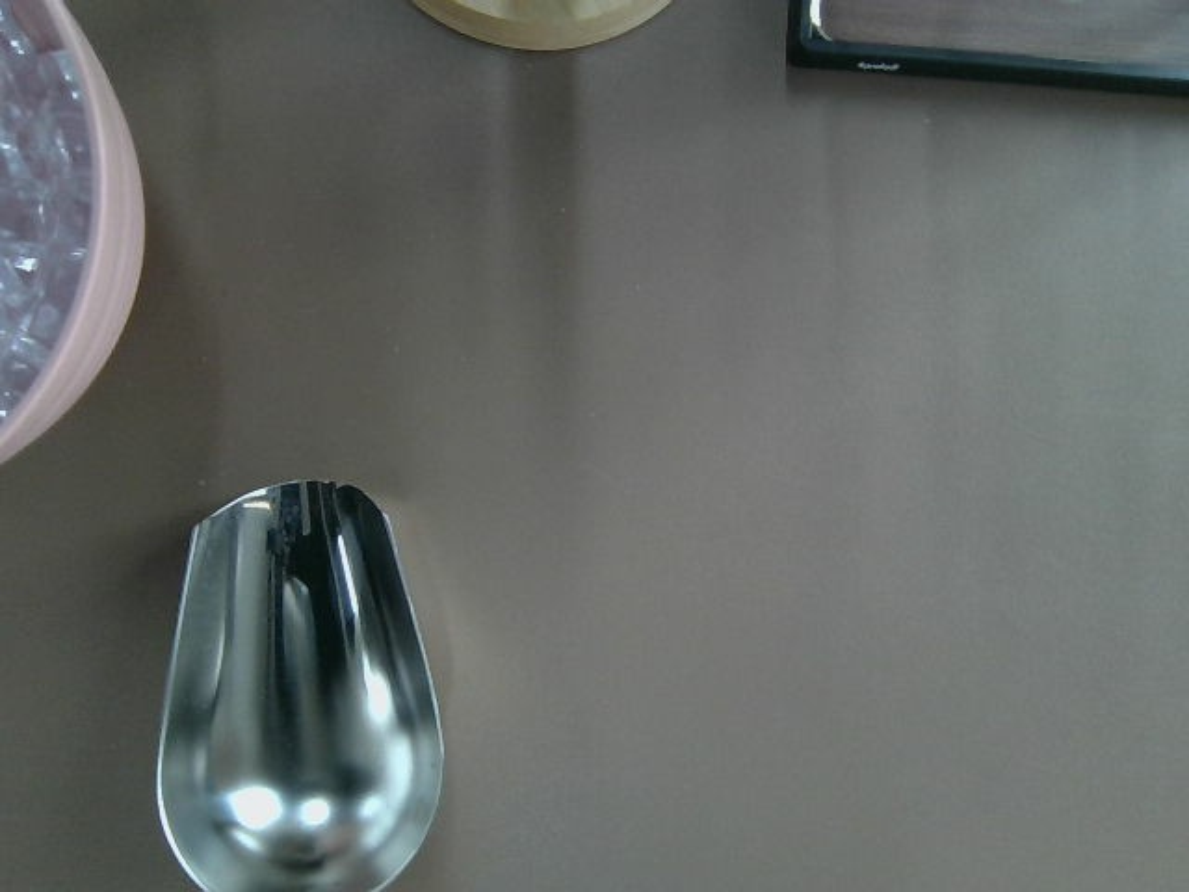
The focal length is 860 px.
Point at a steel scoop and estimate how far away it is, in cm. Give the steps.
Pixel: (300, 686)
Edges: (166, 686), (433, 686)
Apparent size = 433 - 166 = 267 px
Actual size: about 9.0 cm
Depth = focal length * actual size / apparent size = 860 * 9.0 / 267 = 29.0 cm
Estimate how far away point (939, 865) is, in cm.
34.3
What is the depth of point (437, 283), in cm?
32.4
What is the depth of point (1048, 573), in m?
0.342
